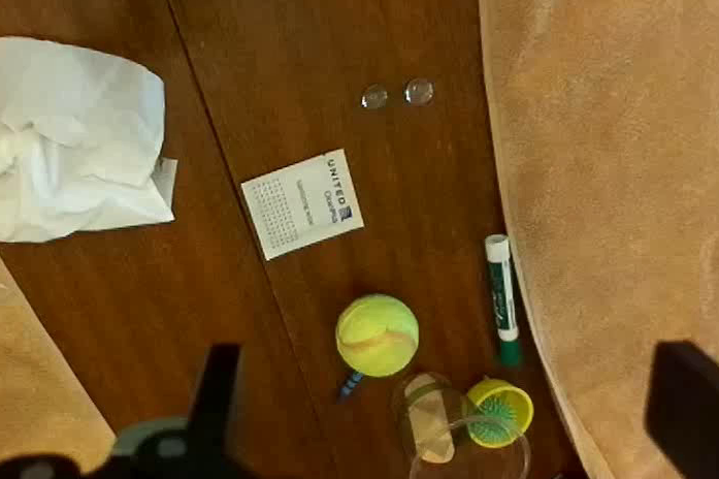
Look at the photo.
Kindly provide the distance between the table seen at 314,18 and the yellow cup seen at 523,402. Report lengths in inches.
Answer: 14.2 in
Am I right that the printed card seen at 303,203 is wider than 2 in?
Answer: yep
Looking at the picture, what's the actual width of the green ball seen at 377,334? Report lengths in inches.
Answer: 2.5 in
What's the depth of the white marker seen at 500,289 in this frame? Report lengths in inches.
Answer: 24.3 in
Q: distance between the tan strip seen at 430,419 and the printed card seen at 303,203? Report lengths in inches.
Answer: 7.9 in
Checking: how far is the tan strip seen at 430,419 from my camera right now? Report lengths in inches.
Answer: 23.8 in
